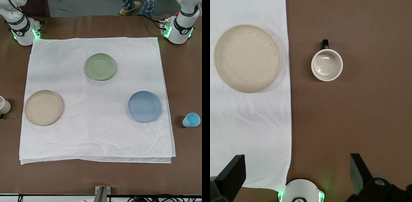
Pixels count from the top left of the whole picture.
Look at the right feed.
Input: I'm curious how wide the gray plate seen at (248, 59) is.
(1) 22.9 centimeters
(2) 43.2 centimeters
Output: (1) 22.9 centimeters
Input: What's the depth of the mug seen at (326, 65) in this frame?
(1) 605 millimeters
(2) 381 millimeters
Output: (1) 605 millimeters
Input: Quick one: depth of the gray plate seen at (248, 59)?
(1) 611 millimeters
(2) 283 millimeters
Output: (1) 611 millimeters
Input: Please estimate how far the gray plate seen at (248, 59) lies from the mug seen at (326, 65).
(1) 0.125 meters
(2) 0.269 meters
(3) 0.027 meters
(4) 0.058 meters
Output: (2) 0.269 meters
